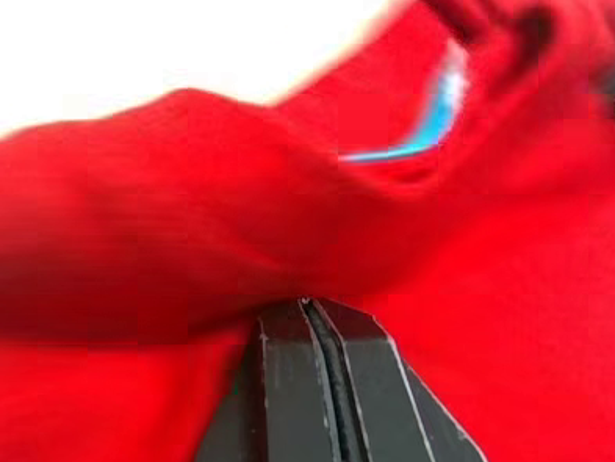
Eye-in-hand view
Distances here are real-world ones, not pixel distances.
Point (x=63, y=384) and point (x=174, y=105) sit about 4.0 cm from each other.
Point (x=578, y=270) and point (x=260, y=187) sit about 6.6 cm from each other.
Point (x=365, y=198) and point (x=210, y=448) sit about 4.1 cm from each other.
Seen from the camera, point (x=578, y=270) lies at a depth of 11.5 cm.
